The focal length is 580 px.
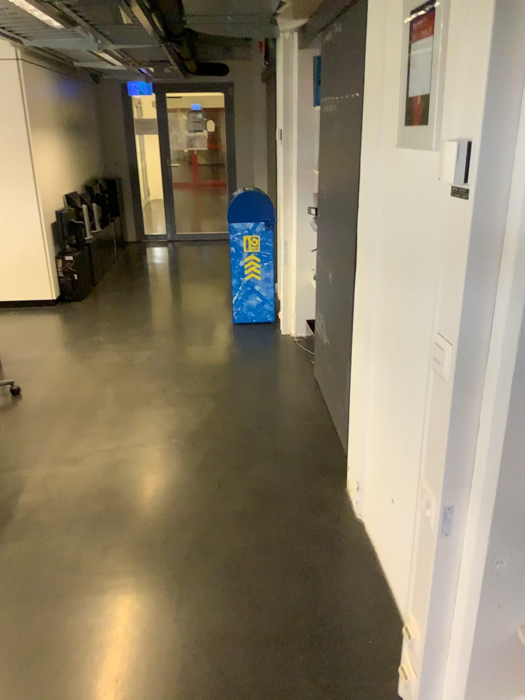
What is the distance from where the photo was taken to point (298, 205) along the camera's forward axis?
4352mm

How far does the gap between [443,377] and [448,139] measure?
540mm

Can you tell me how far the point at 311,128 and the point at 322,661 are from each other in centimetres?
335

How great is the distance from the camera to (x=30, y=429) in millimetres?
3199

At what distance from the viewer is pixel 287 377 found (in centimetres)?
382

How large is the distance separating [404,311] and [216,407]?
1.89 m

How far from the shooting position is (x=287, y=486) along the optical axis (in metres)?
2.67

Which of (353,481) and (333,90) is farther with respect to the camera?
(333,90)

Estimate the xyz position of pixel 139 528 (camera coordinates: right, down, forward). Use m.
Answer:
(-0.51, 0.77, 2.41)

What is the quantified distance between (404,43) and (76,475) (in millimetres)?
2262

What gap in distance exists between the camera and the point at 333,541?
2.30 meters

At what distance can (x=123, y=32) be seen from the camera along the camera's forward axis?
3.75 meters

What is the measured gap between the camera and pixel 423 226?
1537 millimetres

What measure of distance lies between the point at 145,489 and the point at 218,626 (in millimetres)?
873

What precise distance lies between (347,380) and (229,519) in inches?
32.2

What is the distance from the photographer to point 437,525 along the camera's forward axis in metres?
1.34

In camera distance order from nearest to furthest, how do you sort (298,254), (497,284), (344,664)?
(497,284)
(344,664)
(298,254)

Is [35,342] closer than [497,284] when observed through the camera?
No

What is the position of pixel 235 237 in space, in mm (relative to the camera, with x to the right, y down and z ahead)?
(-209, -833, 4633)

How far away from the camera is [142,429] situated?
319cm

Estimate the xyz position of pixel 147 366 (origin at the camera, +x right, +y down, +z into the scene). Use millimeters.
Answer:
(-784, 166, 4004)

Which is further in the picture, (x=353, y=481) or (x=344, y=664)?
(x=353, y=481)

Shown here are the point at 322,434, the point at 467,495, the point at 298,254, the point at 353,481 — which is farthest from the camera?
the point at 298,254
